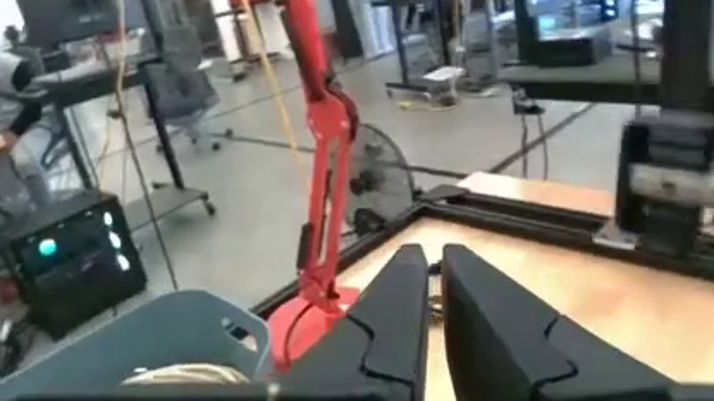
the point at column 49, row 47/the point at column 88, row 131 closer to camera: the point at column 49, row 47
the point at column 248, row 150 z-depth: 4.56 meters
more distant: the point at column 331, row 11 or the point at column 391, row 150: the point at column 331, row 11
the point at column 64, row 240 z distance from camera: 2.52 meters
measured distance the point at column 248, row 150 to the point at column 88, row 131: 1.33 meters
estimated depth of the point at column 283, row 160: 4.17 meters
